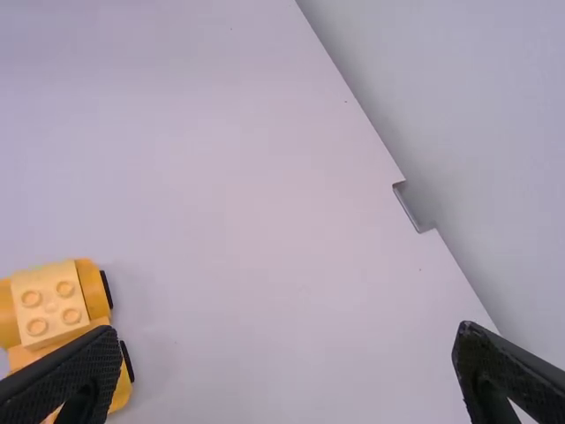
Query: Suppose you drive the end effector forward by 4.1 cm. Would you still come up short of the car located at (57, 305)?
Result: yes
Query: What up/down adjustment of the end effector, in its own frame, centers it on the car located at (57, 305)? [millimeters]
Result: 55 down
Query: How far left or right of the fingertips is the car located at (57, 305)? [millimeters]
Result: 127 left
